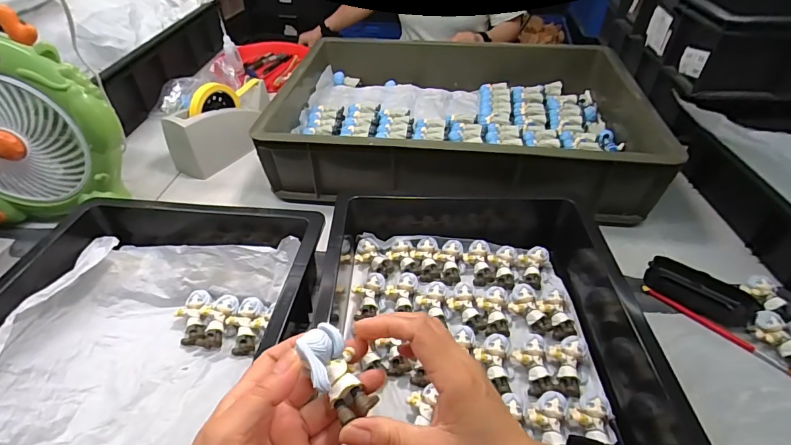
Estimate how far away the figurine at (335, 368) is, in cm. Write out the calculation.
Endpoints: (310, 329), (362, 417)
Physical size ≈ 6.2 cm
Size in pixels = sqrt((362 - 310)^2 + (417 - 329)^2) = 102 px
Focal length ≈ 410 px
Distance from the camera = focal length * physical size / size in pixels = 410 * 6.2 / 102 = 24.9 cm
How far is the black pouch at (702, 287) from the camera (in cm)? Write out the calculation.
Endpoints: (648, 267), (754, 317)
Physical size ≈ 14.3 cm
Size in pixels = sqrt((754 - 648)^2 + (317 - 267)^2) = 117 px
Distance from the camera = focal length * physical size / size in pixels = 410 * 14.3 / 117 = 50.1 cm
